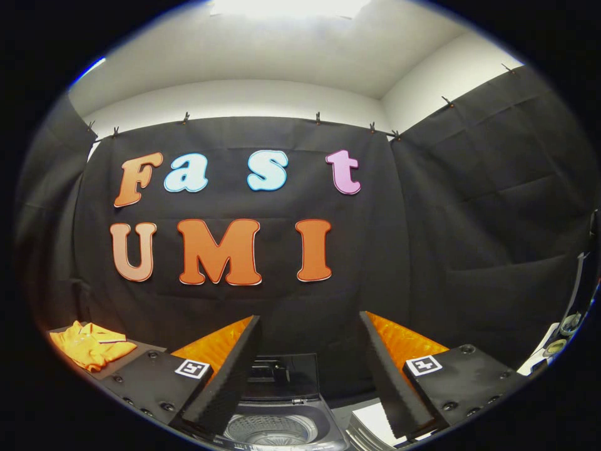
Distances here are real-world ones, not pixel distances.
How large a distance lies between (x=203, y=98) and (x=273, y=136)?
1.109 meters

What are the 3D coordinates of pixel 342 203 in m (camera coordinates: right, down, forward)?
(0.208, -0.129, 0.996)

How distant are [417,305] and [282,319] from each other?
70.9 centimetres

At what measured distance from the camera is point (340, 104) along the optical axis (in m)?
1.668

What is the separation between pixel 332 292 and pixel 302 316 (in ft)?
0.634

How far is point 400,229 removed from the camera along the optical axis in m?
1.038

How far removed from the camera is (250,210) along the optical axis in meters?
0.885

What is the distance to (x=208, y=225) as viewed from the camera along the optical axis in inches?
32.56

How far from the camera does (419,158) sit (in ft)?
3.306

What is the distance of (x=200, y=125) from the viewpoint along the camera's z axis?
923mm

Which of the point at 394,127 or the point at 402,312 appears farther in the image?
the point at 394,127

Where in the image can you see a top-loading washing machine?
(280,413)

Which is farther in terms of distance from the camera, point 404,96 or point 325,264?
point 404,96

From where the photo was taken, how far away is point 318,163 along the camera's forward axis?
1.019 meters

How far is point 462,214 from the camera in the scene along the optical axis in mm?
729

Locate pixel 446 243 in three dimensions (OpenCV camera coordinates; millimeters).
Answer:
(712, 102, 797)

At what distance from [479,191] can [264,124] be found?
1.203 m
